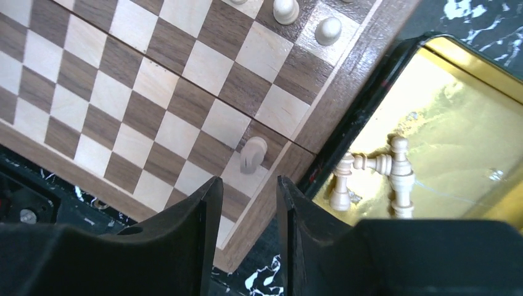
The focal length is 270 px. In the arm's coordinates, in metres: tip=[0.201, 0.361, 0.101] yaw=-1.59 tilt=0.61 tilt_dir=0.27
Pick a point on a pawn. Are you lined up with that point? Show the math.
Pawn: pixel (327, 33)
Spot straight below the gripper: (263, 155)
Offset right in the picture ≈ 0.039 m
Offset up in the picture ≈ 0.079 m
Picture right, in the arm's axes = (cos(yaw), sin(yaw)) = (cos(-1.59), sin(-1.59)) = (-0.019, -1.000)
Picture up, in the arm's axes = (-sin(yaw), cos(yaw)) = (1.000, -0.019)
Move = offset right * picture right + offset up * picture up = 0.039 * (-0.019, -1.000) + 0.079 * (1.000, -0.019) = (0.078, -0.041) m
New position = tip + move = (0.201, 0.361) + (0.078, -0.041) = (0.279, 0.320) m
Distance to move = sqrt(0.078^2 + (-0.041)^2) = 0.088 m
Lined up (within 0.02 m)? 0.088 >= 0.02, so no
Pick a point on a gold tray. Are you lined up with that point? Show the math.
Gold tray: pixel (451, 106)
Spot straight below the gripper: (263, 155)
Offset right in the picture ≈ 0.132 m
Offset up in the picture ≈ 0.035 m
Picture right, in the arm's axes = (cos(yaw), sin(yaw)) = (cos(-1.59), sin(-1.59)) = (-0.019, -1.000)
Picture up, in the arm's axes = (-sin(yaw), cos(yaw)) = (1.000, -0.019)
Move = offset right * picture right + offset up * picture up = 0.132 * (-0.019, -1.000) + 0.035 * (1.000, -0.019) = (0.032, -0.133) m
New position = tip + move = (0.201, 0.361) + (0.032, -0.133) = (0.233, 0.228) m
Distance to move = sqrt(0.032^2 + (-0.133)^2) = 0.137 m
Lined up (within 0.02 m)? 0.137 >= 0.02, so no
